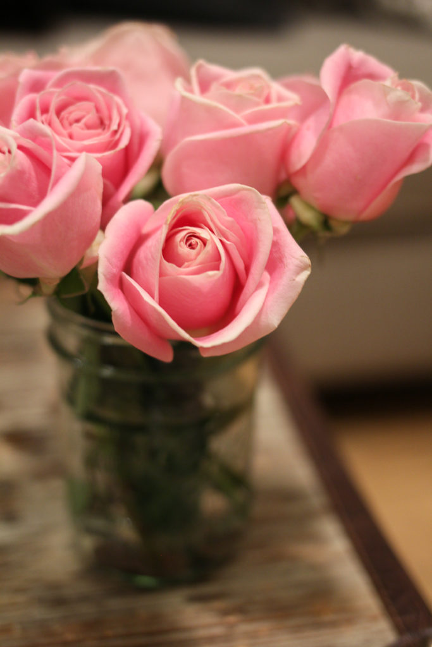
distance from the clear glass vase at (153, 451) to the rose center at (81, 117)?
150 millimeters
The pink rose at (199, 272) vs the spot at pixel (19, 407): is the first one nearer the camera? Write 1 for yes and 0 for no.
1
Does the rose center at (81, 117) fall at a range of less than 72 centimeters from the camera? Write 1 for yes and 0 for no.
1
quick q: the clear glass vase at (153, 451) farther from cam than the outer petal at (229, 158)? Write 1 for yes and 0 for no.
1
